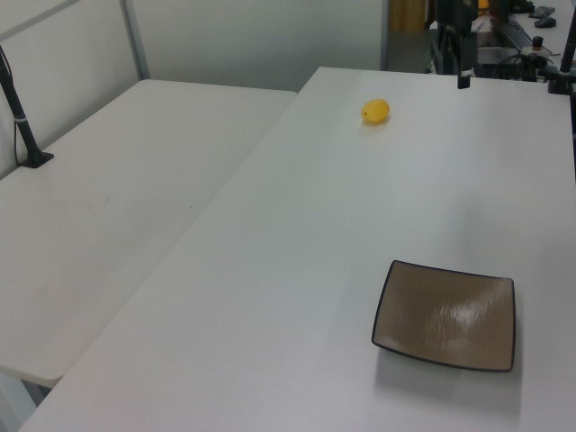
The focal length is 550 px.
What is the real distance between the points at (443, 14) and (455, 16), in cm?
2.3
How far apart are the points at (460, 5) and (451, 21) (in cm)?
2.9
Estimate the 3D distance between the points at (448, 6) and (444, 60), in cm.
13.9
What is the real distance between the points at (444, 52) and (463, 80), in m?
0.10
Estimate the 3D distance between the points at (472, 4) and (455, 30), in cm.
5.0
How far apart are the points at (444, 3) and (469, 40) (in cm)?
8.1
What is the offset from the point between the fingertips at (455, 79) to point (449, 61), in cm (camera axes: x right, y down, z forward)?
-0.5, -4.2, 2.5
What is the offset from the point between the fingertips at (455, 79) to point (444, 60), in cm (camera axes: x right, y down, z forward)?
-1.6, -4.3, 2.3
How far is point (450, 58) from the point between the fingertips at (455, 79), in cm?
5.2
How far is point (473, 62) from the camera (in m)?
0.98
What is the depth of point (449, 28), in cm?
102.2
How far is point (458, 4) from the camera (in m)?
0.96
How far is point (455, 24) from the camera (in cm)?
97.8
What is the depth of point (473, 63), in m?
0.98
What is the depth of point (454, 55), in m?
1.00
